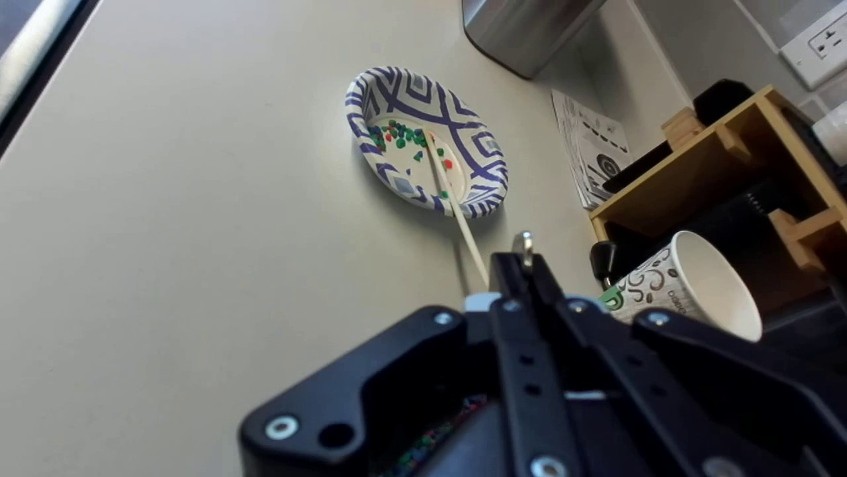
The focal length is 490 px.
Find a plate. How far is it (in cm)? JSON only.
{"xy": [480, 135], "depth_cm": 42.9}
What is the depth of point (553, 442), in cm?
7.3
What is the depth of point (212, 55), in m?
0.345
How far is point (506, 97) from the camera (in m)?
0.571
